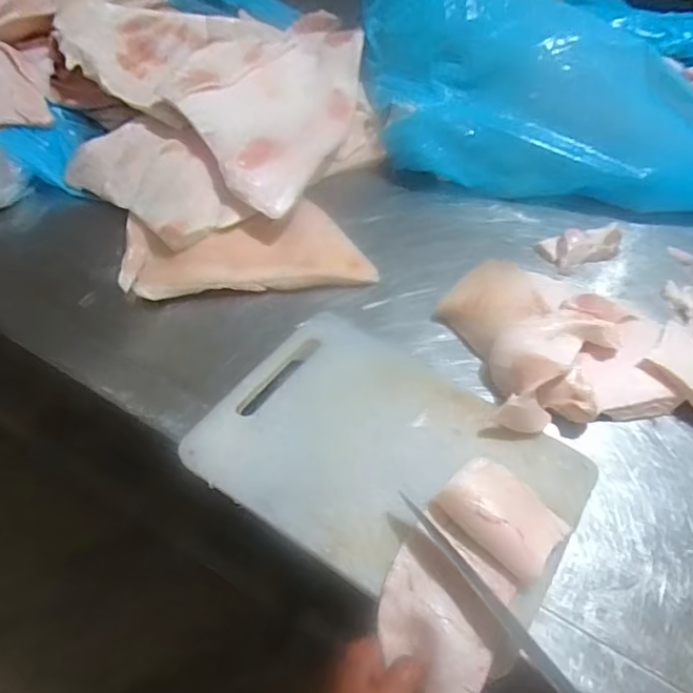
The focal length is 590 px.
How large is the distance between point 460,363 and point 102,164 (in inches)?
19.95

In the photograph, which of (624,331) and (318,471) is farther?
(624,331)

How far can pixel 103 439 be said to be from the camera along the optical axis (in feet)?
5.37

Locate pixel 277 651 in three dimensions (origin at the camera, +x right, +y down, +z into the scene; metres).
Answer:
(-0.140, 0.618, 1.134)

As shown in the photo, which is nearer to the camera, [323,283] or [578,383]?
[578,383]

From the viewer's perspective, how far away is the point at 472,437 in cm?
57.2

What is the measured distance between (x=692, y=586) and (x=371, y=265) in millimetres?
472

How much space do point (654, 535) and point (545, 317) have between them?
239mm

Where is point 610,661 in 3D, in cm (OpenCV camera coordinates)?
(21.6, 26.0, 45.7)

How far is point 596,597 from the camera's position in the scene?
50.0 centimetres

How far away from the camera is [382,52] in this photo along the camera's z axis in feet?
2.78

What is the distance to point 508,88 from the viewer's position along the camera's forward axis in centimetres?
78.9

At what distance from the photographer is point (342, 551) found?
0.49m

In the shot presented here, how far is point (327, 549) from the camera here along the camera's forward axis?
497mm

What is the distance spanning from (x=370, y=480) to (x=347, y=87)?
0.58m

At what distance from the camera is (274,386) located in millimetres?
605

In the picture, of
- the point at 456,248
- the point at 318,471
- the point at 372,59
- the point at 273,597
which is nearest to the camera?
the point at 318,471

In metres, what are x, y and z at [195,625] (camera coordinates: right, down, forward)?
(-0.306, 0.568, 1.146)

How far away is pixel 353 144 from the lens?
82.4cm

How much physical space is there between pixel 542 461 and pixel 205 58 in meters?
0.68

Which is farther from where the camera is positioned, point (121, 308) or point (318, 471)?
point (121, 308)

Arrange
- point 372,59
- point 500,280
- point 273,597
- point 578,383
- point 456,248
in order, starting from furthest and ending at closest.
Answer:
point 273,597 > point 372,59 > point 456,248 > point 500,280 > point 578,383

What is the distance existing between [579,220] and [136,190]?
22.86 inches
